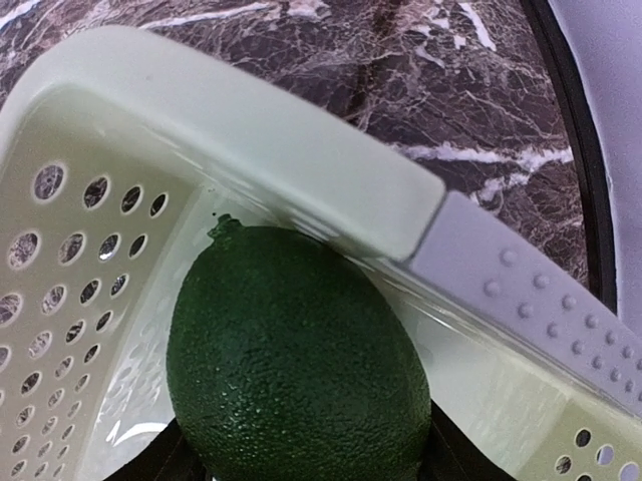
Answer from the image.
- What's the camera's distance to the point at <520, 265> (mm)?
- 39 mm
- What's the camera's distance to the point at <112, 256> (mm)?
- 88 mm
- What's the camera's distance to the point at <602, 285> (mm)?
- 123 mm
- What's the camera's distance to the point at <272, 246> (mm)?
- 77 mm
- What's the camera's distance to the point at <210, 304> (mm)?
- 69 mm
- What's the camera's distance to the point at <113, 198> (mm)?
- 74 mm
